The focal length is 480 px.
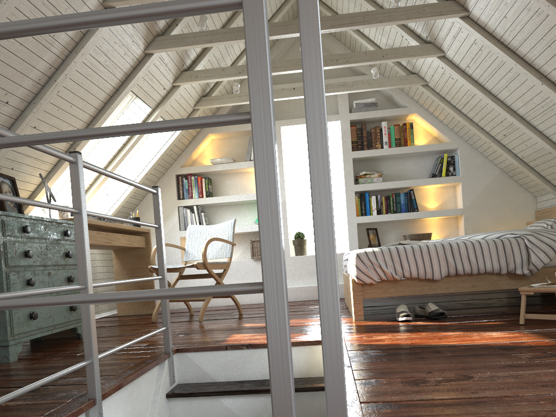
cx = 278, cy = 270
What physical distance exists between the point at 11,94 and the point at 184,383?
1.79 meters

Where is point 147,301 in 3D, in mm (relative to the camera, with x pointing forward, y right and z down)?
(4525, -1232, 294)

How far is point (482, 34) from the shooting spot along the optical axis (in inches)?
119

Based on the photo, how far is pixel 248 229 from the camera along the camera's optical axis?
490 centimetres

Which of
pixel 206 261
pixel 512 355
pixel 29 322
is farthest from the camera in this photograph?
pixel 206 261

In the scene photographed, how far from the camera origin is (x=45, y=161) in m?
3.20

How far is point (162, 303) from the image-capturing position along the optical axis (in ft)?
7.73

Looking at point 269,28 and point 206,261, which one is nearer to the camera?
point 269,28

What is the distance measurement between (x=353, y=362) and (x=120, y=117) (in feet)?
9.84

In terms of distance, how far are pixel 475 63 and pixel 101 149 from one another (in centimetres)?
293

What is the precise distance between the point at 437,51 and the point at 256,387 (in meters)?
2.88

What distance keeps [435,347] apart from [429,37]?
2600 mm

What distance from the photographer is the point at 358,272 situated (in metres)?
2.96

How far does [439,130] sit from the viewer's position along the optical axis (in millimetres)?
4695

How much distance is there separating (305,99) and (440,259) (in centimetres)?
237

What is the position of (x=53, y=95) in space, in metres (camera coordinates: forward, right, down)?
(2.74, -1.29, -1.01)

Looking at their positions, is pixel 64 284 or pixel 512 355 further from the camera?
pixel 64 284

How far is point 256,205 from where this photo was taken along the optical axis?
5093mm

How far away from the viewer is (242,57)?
438cm

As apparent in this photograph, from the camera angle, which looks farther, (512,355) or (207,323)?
(207,323)

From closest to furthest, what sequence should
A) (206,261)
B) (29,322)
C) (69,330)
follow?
(29,322)
(69,330)
(206,261)

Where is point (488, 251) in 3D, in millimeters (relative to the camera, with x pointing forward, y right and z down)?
(2876, 1267, -117)

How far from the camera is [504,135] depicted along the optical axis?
4014 mm
